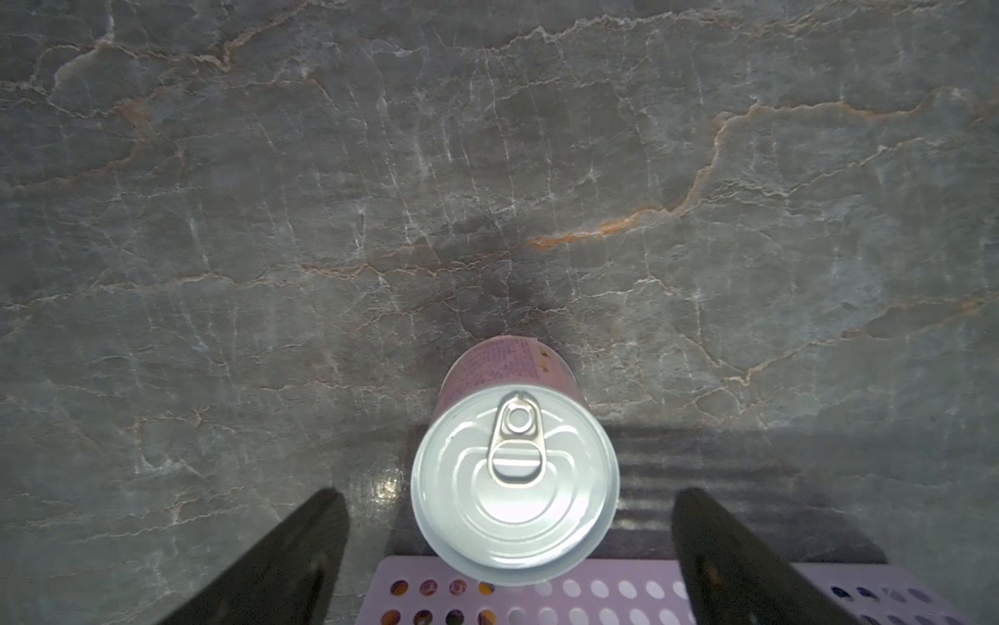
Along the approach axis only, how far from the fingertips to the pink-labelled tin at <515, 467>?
0.026m

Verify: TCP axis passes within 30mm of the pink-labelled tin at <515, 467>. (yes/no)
yes

